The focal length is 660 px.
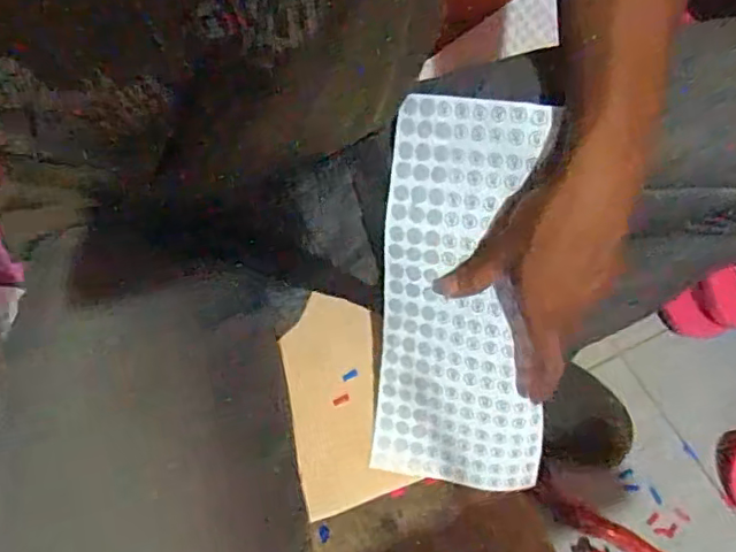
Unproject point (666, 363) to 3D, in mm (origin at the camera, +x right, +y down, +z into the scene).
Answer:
(300, 88, 668)

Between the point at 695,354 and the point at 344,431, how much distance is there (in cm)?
38.6

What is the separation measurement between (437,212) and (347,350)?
0.524 ft

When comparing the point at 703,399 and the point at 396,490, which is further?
the point at 703,399

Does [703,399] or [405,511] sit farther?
[703,399]

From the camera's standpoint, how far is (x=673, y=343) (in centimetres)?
67.5

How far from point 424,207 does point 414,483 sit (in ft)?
0.69

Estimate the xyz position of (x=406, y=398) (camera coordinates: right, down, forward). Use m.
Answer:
(0.029, 0.091, 0.489)

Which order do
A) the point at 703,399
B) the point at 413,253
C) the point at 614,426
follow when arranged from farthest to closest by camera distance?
the point at 703,399, the point at 614,426, the point at 413,253

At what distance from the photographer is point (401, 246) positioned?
44.8cm

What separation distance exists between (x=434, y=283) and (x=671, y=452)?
1.120ft

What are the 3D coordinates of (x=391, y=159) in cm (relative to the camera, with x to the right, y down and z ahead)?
(1.6, -7.8, 43.8)

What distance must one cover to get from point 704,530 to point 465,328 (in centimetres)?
33.4

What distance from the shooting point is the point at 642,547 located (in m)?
0.58

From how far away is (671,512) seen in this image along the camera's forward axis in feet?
1.96

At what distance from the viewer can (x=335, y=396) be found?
52.7 cm

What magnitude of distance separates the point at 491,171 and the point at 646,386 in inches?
14.38

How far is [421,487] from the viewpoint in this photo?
498mm

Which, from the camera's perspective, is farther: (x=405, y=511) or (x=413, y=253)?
(x=405, y=511)

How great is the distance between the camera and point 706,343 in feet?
2.23

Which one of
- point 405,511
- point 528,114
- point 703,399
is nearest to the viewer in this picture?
point 528,114

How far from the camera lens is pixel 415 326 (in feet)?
1.53

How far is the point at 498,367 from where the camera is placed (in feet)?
1.46
